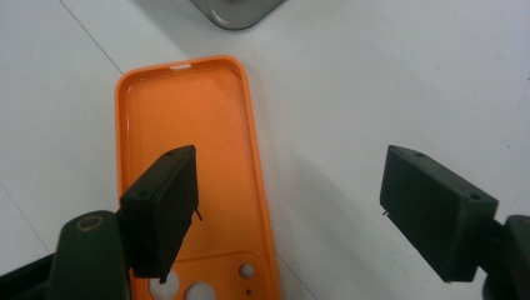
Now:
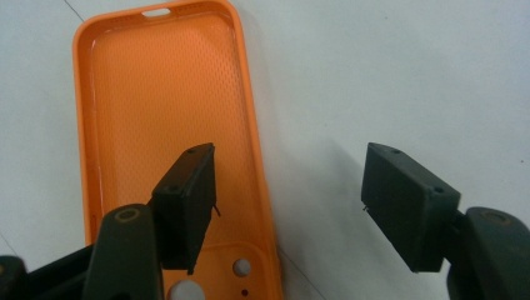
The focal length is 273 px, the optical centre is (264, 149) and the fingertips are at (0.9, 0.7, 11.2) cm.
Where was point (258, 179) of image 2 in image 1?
[259, 195]
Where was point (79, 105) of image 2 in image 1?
[118, 137]
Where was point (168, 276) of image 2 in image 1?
[182, 279]
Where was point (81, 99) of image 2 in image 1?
[120, 132]
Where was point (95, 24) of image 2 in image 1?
[133, 75]
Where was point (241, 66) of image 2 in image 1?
[246, 107]
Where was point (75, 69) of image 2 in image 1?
[116, 109]
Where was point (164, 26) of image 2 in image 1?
[186, 76]
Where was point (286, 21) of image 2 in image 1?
[282, 74]
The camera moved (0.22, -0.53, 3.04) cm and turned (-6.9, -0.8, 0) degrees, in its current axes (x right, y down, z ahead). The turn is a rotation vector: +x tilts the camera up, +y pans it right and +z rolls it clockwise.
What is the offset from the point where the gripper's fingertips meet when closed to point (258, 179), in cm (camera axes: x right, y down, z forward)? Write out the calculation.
In image 1: (259, 195)
Lens distortion: small
With the camera's turn undone = (259, 195) rotated by (6.9, 0.8, 0) degrees = (263, 162)
Shift in y = 162 − 179 = -17 px
Pixels from centre = 162 − 149 = 13 px
Depth = (focal length × move down − pixels from centre × move ahead) / shift = (273 × (-0.53) − 13 × 3.04) / (-17) = (-144.69 − 39.52) / (-17) = -184.21 / (-17) = 10.8 cm
Right of the camera = (x − centre x) × depth / focal length = (258 − 264) × 10.8 / 273 = -0.2 cm
Down from the camera = (y − centre y) × depth / focal length = (179 − 149) × 10.8 / 273 = 1.2 cm
From the fingertips = (right, down, depth) − fingertips = (-0.2, 1.2, 10.8) − (0.9, 0.7, 11.2) = (-1.1, 0.5, -0.4) cm
Between the fingers? yes
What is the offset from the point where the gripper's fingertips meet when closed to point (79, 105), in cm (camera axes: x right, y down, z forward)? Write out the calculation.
In image 1: (118, 137)
Lens distortion: small
With the camera's turn undone = (118, 137) rotated by (6.9, 0.8, 0) degrees = (121, 104)
Shift in x = 121 − 79 = 42 px
Pixels from centre = 121 − 264 = -143 px
Depth = (focal length × move right − pixels from centre × move ahead) / shift = (273 × 0.22 − (-143) × 3.04) / 42 = (60.06 − (-434.72)) / 42 = 494.78 / 42 = 11.8 cm
Right of the camera = (x − centre x) × depth / focal length = (79 − 264) × 11.8 / 273 = -8.0 cm
Down from the camera = (y − centre y) × depth / focal length = (105 − 149) × 11.8 / 273 = -1.9 cm
From the fingertips = (right, down, depth) − fingertips = (-8.0, -1.9, 11.8) − (0.9, 0.7, 11.2) = (-8.9, -2.6, 0.6) cm
Between the fingers? no
